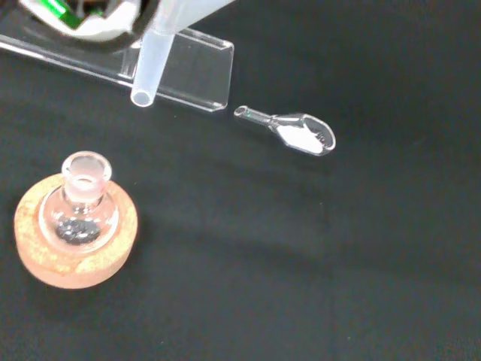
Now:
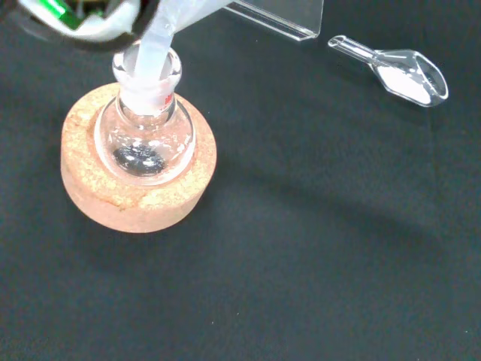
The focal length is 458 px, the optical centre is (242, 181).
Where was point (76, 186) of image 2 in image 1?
[28, 260]
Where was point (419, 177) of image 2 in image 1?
[313, 214]
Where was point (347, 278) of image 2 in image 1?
[251, 304]
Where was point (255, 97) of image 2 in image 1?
[175, 164]
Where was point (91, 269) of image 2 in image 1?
[44, 321]
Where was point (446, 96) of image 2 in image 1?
[332, 147]
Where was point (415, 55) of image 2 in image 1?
[305, 116]
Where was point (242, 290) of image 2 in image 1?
[165, 324]
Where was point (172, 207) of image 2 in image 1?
[102, 269]
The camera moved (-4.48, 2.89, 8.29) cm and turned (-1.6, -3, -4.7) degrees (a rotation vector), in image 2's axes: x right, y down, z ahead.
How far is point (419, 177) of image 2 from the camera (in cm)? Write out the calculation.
Match in image 1: (313, 214)
Lens distortion: small
With the camera's turn undone = (313, 214) rotated by (1.6, 3, 4.7) degrees = (335, 208)
Disparity in x = 335 - 419 = -84 px
Pixels from centre = 335 - 242 = 93 px
Depth = (focal length · move right - pixels from centre · move ahead) / disparity = (458 · (-4.48) - 93 · 8.29) / (-84) = (-2051.84 - 770.97) / (-84) = -2822.81 / (-84) = 33.6 cm
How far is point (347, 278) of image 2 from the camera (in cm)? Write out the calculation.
Match in image 1: (251, 304)
Lens distortion: small
With the camera's turn undone = (251, 304) rotated by (1.6, 3, 4.7) degrees = (265, 292)
Disparity in x = 265 - 347 = -82 px
Pixels from centre = 265 - 242 = 23 px
Depth = (focal length · move right - pixels from centre · move ahead) / disparity = (458 · (-4.48) - 23 · 8.29) / (-82) = (-2051.84 - 190.67) / (-82) = -2242.51 / (-82) = 27.3 cm
